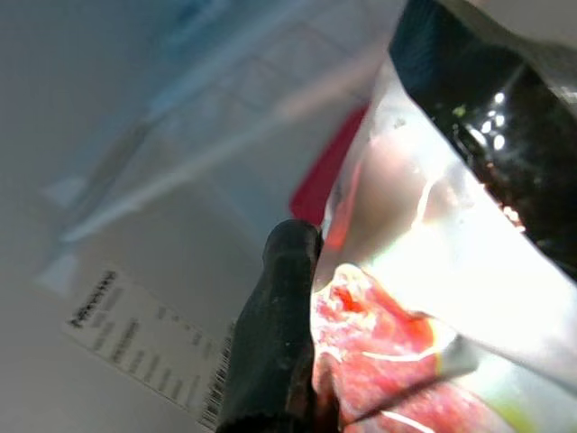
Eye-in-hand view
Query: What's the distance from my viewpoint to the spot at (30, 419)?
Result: 14.5 cm
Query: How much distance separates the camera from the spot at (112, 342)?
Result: 17.8 cm
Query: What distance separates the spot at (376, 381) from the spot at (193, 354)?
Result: 18.4 cm
